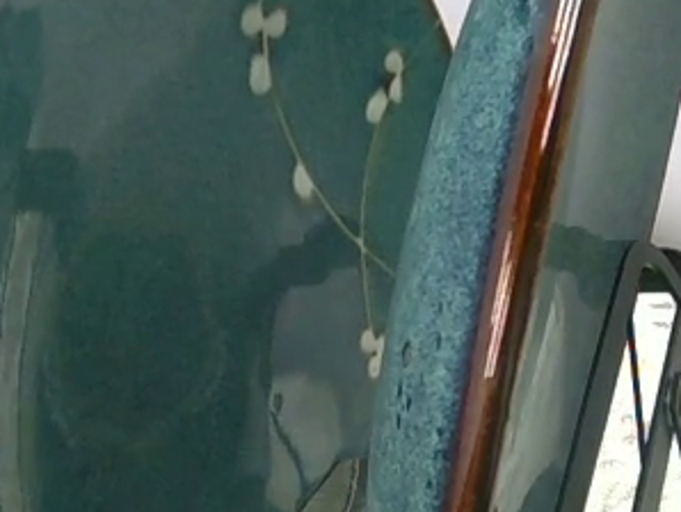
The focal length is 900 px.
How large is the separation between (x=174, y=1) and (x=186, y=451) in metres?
0.075

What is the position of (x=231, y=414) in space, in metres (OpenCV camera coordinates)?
(-0.020, 0.029, 0.166)

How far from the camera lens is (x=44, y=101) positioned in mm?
132

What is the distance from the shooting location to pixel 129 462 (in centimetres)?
14.3

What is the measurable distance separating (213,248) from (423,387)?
0.292 ft

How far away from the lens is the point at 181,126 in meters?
0.159

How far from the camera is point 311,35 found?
187mm

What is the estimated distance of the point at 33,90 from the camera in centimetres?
12.9

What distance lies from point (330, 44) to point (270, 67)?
0.019 metres

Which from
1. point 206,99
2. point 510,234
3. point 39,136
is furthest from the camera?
point 206,99

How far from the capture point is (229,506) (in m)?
0.162

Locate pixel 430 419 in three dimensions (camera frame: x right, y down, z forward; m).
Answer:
(0.008, 0.015, 0.082)

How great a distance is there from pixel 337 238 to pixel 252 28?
0.046 meters

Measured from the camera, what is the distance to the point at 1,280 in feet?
0.406

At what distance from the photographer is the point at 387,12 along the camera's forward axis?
20.4 cm

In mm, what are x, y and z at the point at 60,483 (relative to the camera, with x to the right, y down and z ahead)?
(-41, 33, 130)

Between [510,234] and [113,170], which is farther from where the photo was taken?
[113,170]

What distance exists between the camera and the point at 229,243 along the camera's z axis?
17.0cm

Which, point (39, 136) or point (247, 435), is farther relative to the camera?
point (247, 435)

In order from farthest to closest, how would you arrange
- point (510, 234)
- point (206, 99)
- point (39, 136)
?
1. point (206, 99)
2. point (39, 136)
3. point (510, 234)

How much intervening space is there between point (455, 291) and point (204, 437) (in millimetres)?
90

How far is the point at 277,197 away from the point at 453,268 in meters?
0.104
